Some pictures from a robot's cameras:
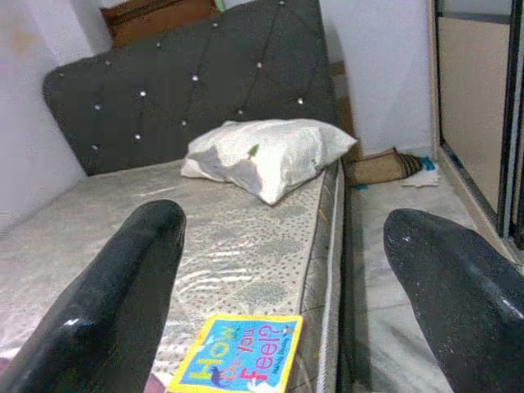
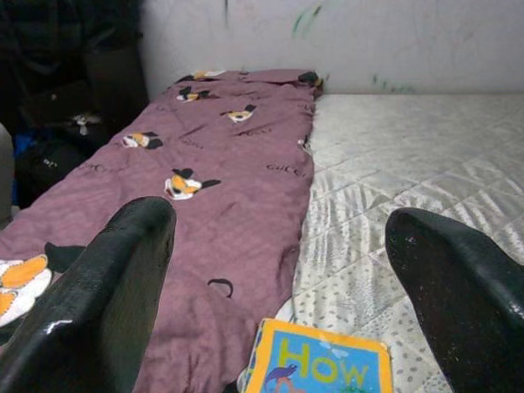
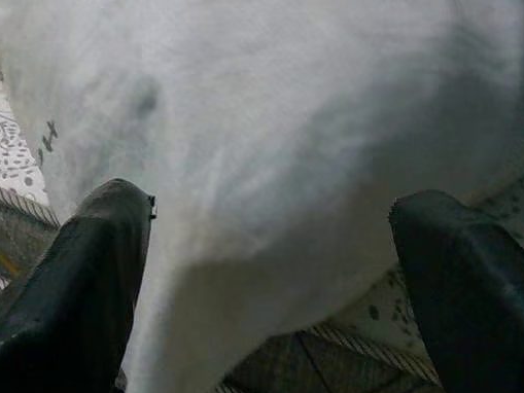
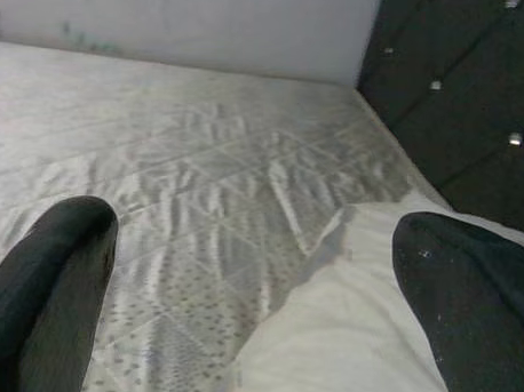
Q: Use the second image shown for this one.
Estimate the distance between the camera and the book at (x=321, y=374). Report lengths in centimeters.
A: around 42.5 centimeters
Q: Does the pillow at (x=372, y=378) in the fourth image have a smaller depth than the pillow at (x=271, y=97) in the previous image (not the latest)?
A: no
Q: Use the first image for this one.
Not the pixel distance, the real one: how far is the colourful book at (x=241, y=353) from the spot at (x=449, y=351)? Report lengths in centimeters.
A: around 51.6 centimeters
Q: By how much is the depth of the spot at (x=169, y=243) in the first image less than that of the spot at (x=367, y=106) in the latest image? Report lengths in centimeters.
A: 118.8 centimeters
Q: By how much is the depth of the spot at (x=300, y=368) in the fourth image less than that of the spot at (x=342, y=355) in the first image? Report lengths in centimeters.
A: 40.8 centimeters
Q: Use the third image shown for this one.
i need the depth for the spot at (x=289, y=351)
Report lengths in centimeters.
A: around 23.9 centimeters
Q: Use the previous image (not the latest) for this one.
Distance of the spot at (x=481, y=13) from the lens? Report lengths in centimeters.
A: around 16.9 centimeters
